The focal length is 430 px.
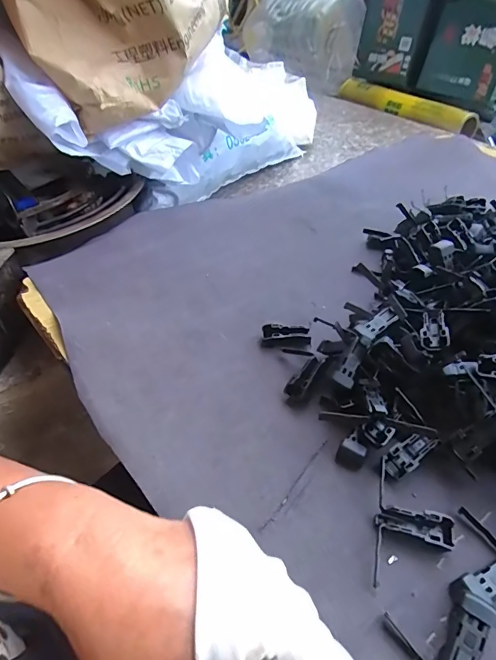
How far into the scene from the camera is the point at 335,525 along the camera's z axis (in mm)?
301

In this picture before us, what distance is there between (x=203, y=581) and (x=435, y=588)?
0.172 metres

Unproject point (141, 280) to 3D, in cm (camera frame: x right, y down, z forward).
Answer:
(-12.2, -5.8, 49.7)

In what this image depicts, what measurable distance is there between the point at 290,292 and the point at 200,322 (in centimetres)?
11.0

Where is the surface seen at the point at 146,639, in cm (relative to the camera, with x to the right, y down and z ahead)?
(-3.9, 12.1, 16.8)

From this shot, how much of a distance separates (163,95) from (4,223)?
0.856ft

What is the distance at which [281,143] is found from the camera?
89.0cm

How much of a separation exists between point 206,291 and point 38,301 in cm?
18.2

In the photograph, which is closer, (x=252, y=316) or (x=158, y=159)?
(x=252, y=316)

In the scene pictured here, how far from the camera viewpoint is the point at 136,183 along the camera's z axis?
24.10 inches

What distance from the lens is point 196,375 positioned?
399 millimetres

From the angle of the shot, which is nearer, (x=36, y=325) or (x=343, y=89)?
(x=36, y=325)

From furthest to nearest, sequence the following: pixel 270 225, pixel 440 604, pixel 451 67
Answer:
pixel 451 67 > pixel 270 225 > pixel 440 604

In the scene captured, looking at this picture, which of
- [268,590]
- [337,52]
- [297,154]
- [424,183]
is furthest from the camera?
[337,52]

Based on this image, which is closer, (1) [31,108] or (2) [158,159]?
(1) [31,108]

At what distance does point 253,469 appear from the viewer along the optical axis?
0.324 metres

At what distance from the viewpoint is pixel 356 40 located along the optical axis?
127.5 centimetres

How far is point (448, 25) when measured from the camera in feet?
3.641

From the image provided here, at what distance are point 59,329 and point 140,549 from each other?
296 mm

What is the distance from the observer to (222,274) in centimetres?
51.2

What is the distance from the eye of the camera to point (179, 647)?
16.7 cm

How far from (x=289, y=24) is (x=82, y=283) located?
124.2 centimetres

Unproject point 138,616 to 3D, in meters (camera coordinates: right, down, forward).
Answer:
(-0.043, 0.114, 0.171)
